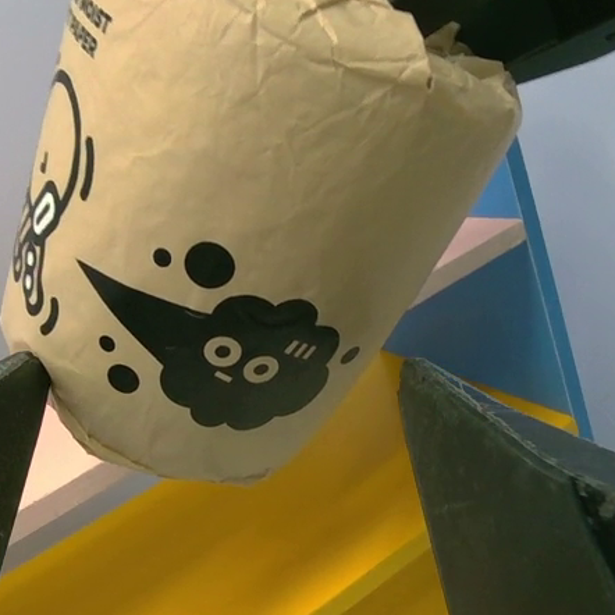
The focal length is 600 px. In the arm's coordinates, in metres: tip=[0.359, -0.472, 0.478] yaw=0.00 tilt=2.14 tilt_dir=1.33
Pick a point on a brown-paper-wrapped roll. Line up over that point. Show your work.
Brown-paper-wrapped roll: at (274, 145)
Where the gripper would land: (256, 459)
Gap right in the image ~ 0.030 m
Gap up in the image ~ -0.035 m, after correcting for the viewing angle (in raw pixels, the point is above the landing spot)
Image right, in the arm's axes = (cos(yaw), sin(yaw)) = (cos(0.00), sin(0.00)) = (1.000, 0.000)
Image up, in the arm's axes = (-sin(yaw), cos(yaw)) = (0.000, 1.000)
Move = gap right * image right + gap up * image up = 0.030 * (1.000, 0.000) + (-0.035) * (0.000, 1.000) = (0.030, -0.035) m
New position = tip + move = (0.359, -0.472) + (0.030, -0.035) = (0.389, -0.507) m
Distance to move = sqrt(0.030**2 + (-0.035)**2) = 0.046 m
Already lined up (within 0.02 m)? 0.046 >= 0.02, so no
